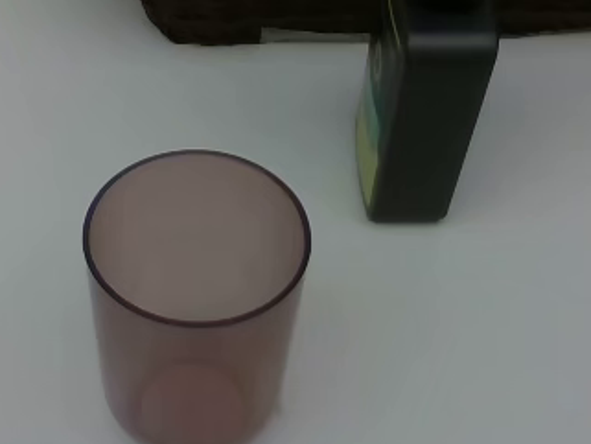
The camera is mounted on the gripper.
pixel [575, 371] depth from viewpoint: 46.5 centimeters
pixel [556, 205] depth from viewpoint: 53.2 centimeters
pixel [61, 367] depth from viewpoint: 44.8 centimeters
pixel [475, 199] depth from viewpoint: 53.2 centimeters
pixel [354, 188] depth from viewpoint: 53.2 centimeters
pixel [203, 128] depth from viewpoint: 55.2 centimeters
